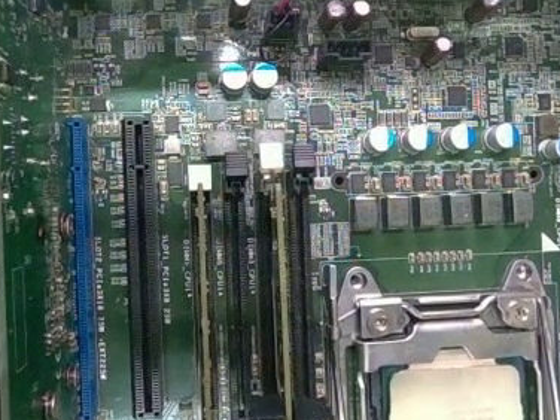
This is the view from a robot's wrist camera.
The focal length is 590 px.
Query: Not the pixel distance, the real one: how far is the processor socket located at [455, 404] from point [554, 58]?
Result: 11.9 cm.
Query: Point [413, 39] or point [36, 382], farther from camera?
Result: Point [413, 39].
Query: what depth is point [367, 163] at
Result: 19.2 cm.
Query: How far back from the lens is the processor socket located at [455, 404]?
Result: 18.9 cm.
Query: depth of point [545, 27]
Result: 20.1 cm.
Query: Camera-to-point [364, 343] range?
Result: 18.6 cm.
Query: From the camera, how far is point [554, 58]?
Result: 20.1 cm.
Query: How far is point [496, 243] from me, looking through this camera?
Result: 19.8 cm.
